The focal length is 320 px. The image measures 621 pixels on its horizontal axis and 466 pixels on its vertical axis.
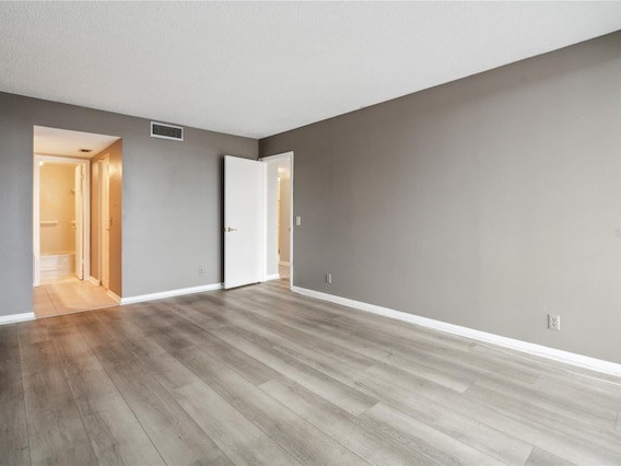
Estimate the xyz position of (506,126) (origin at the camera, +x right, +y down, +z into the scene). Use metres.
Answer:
(1.80, -0.98, 2.99)

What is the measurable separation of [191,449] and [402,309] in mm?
2717

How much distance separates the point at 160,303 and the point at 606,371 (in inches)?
188

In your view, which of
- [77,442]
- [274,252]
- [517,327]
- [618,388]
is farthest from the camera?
[274,252]

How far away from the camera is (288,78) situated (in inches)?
126

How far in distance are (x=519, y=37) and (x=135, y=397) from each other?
3836mm

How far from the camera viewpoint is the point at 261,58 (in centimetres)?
280

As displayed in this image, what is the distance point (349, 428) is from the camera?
6.05ft

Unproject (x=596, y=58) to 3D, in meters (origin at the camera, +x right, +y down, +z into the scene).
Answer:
(2.22, -1.36, 2.55)

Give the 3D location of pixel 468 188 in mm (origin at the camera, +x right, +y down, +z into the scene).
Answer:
(1573, -442, 3238)

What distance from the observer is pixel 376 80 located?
3275 millimetres

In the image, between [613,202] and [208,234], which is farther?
[208,234]

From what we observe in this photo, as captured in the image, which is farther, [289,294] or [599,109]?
[289,294]

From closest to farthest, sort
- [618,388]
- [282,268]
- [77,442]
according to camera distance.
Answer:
[77,442] < [618,388] < [282,268]

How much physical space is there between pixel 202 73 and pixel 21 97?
90.2 inches

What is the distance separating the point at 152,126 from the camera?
4.56 metres

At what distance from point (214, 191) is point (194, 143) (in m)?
0.81

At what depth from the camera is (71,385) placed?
2.25m

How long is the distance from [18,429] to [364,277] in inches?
134

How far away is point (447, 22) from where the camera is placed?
7.54ft

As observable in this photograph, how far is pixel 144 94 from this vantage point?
360 centimetres

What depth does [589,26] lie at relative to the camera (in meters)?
2.39
